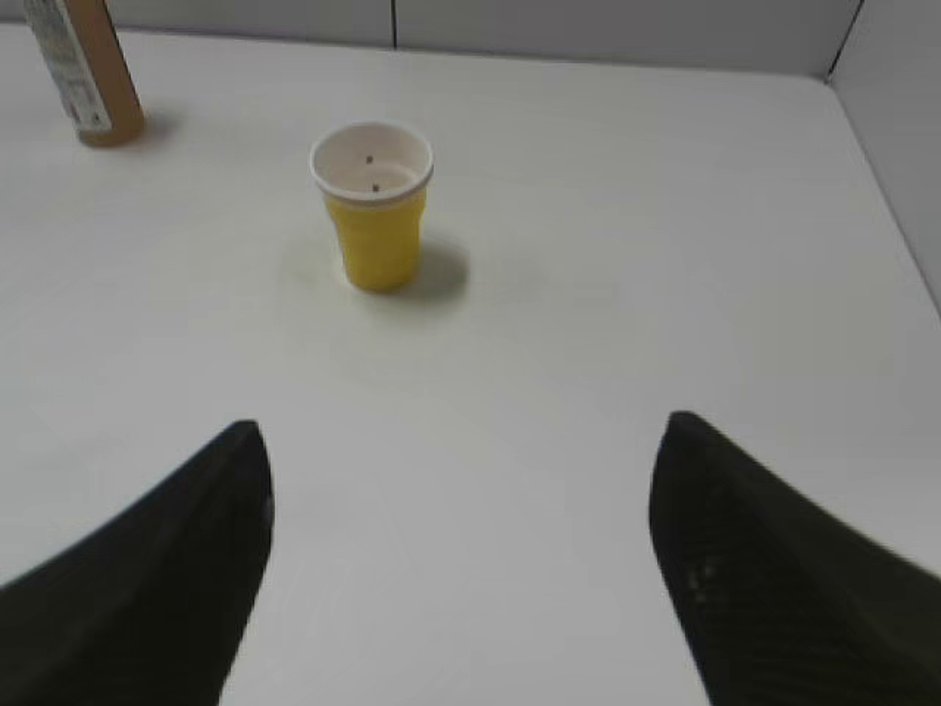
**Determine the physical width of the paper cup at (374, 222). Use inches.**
roughly 2 inches

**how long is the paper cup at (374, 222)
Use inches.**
4 inches, roughly.

